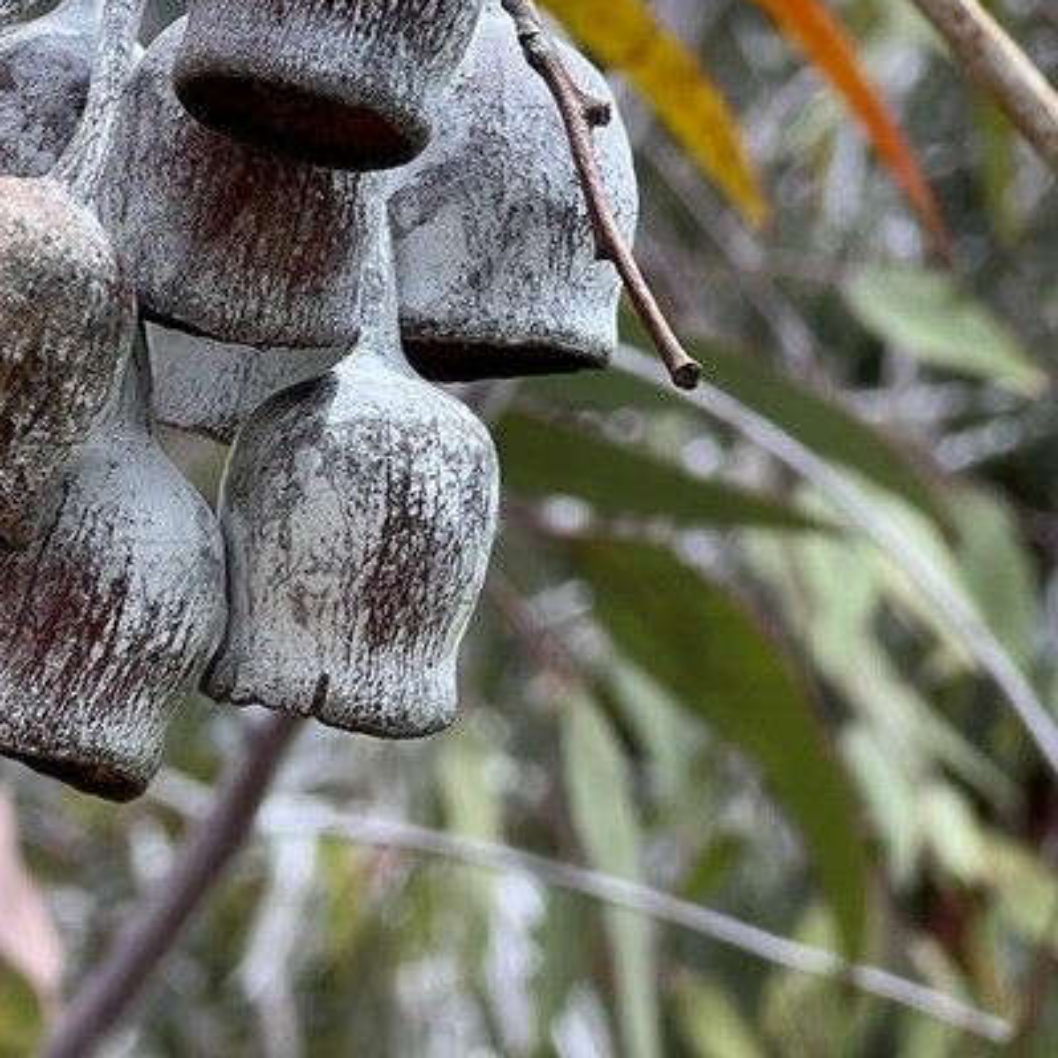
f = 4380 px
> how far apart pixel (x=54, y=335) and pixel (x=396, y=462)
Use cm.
around 2 centimeters
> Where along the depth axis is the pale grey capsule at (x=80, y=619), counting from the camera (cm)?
around 25 centimeters
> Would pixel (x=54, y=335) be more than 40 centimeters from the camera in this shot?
no
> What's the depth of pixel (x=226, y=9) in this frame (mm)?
around 246 millimeters
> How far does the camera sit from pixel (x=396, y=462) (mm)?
around 251 millimeters
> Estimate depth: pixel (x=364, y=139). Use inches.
around 10 inches
